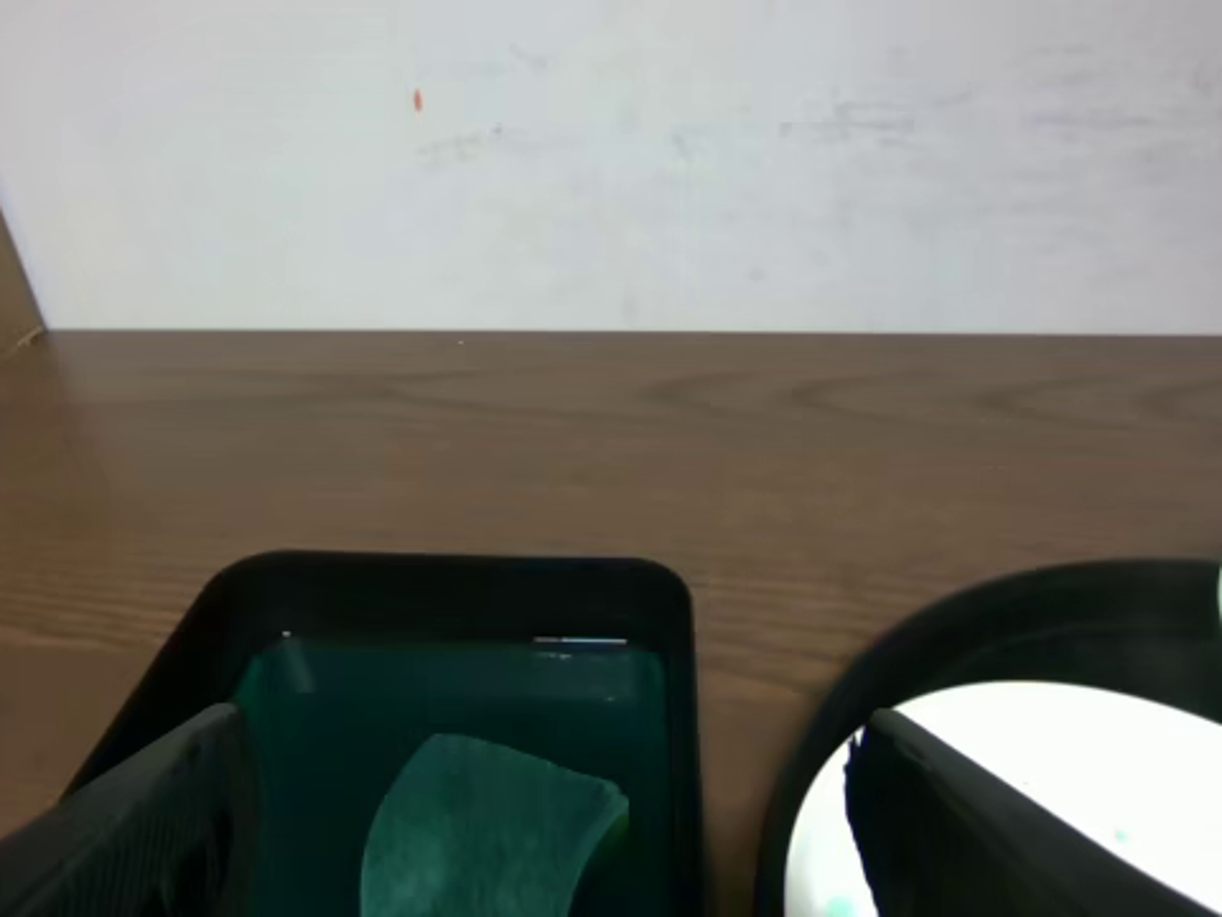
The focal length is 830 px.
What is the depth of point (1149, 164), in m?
0.50
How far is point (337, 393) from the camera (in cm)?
55.4
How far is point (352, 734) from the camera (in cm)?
30.3
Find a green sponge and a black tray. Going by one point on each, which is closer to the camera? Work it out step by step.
Green sponge: at (492, 824), depth ~ 23.6 cm
Black tray: at (1111, 622), depth ~ 32.4 cm
Comparison: 23.6 < 32.4
Closer to the camera: green sponge
